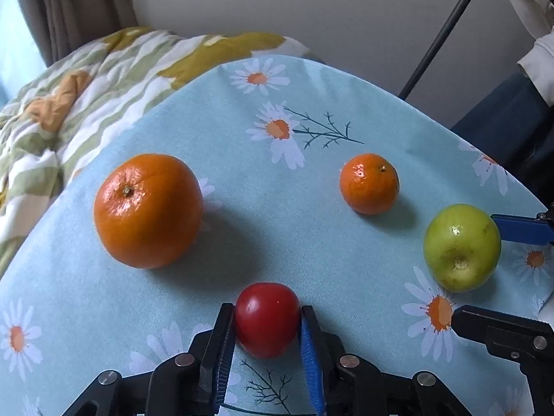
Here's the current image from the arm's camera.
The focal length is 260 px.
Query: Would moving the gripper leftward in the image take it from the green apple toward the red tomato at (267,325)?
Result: yes
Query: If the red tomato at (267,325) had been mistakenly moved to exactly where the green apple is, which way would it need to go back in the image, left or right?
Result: left
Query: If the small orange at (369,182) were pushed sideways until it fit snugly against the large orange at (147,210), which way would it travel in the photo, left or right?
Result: left
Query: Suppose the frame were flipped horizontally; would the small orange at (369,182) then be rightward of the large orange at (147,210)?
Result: no
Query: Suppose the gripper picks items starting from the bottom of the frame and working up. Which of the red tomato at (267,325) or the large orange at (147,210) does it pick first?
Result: the red tomato
